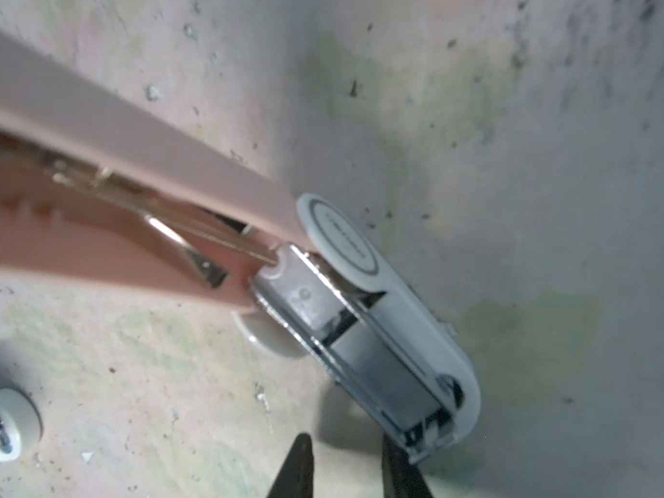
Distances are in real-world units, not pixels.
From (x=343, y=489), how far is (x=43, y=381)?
0.127 metres

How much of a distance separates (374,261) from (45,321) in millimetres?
132

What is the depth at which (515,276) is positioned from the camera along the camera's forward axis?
76mm

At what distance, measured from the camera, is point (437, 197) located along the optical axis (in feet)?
0.259

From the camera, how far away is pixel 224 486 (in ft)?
0.378

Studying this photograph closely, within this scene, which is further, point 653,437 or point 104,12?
point 104,12

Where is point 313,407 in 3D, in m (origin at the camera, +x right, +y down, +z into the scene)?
(-0.005, 0.046, 0.099)

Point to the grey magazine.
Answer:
(373, 357)

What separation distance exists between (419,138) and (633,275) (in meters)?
0.055

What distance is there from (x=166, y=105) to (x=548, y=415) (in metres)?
0.129

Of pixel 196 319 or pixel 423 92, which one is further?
pixel 196 319

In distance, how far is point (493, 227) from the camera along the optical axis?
76mm

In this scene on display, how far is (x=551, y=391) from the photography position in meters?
0.078

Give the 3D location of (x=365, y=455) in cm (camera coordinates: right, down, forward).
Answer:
(1.0, 5.9, 9.6)

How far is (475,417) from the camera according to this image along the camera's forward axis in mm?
80

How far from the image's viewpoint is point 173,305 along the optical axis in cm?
10.8

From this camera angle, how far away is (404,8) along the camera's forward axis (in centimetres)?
7.5

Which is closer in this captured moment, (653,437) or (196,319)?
(653,437)
